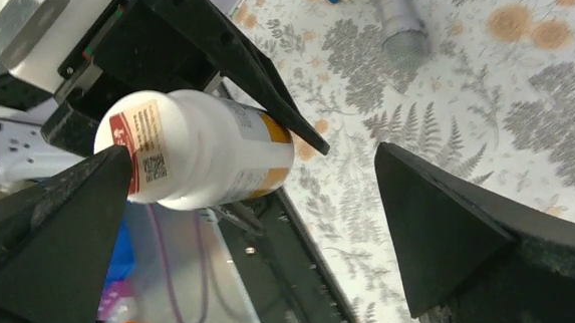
State which side of the image the barcode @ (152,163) should be moved toward to align with the gripper.
(1) right
(2) left
1
Which direction, right or left, would a robot push the grey cylinder to get it to the white pill bottle?
(1) left
(2) right
1
Relative to the grey cylinder, is the barcode closer to or farther from the camera?
(1) farther
(2) closer
2
